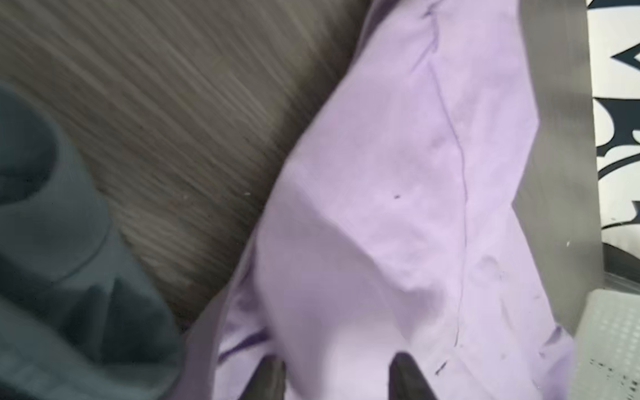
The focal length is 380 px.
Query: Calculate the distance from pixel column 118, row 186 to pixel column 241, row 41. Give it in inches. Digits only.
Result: 2.2
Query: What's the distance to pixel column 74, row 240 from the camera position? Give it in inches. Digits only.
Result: 3.7
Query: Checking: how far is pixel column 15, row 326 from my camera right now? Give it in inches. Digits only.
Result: 3.4
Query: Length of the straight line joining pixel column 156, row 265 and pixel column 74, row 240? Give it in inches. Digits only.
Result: 1.4
